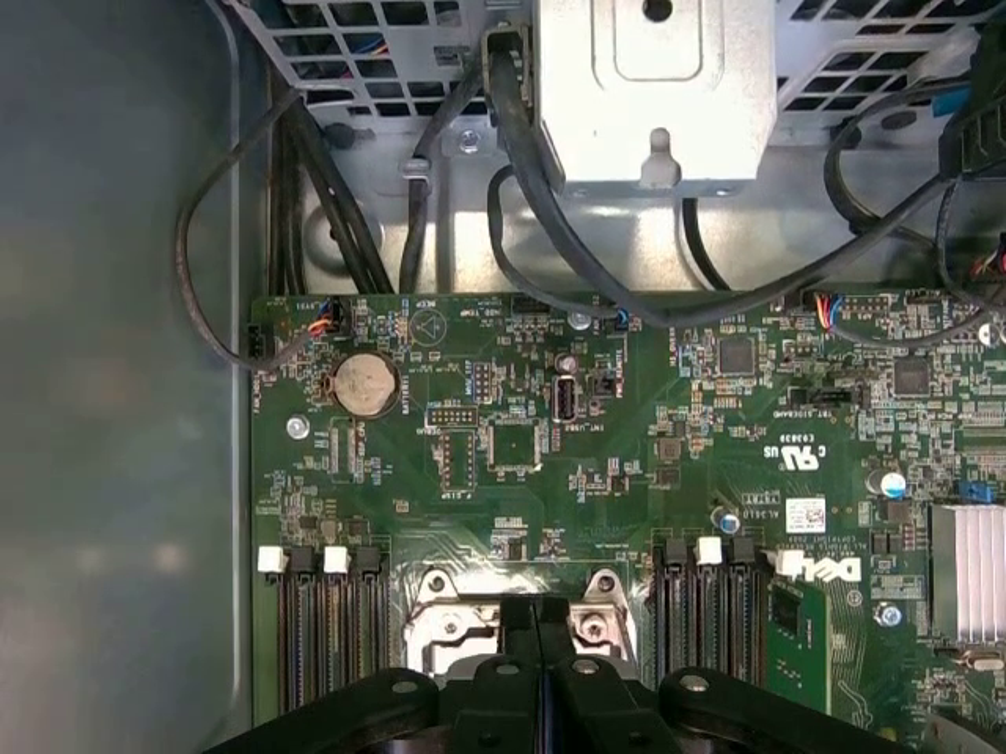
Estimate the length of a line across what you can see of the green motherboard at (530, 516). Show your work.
Real span: about 22.8 cm
Endpoints: (253, 513), (965, 521)
Span in the image = sqrt((965 - 253)^2 + (521 - 513)^2) = 712 px
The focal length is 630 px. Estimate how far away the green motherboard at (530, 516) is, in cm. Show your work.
Depth = focal length * real span / span in the image = 630 * 22.8 / 712 = 20.2 cm
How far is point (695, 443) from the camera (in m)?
0.205
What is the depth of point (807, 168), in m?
0.222
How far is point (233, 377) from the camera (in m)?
0.202
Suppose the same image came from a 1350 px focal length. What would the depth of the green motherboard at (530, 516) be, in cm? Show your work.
Depth = focal length * real span / span in the image = 1350 * 22.8 / 712 = 43.2 cm
